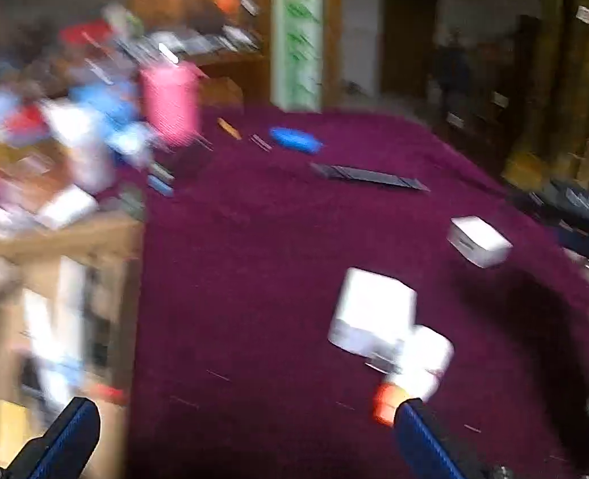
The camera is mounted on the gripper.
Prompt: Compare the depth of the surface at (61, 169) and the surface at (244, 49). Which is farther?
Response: the surface at (244, 49)

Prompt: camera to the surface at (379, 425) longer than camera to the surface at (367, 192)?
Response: no

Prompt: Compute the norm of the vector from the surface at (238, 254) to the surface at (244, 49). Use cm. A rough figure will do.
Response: roughly 110 centimeters

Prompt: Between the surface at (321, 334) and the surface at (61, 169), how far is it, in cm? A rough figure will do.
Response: roughly 35 centimeters

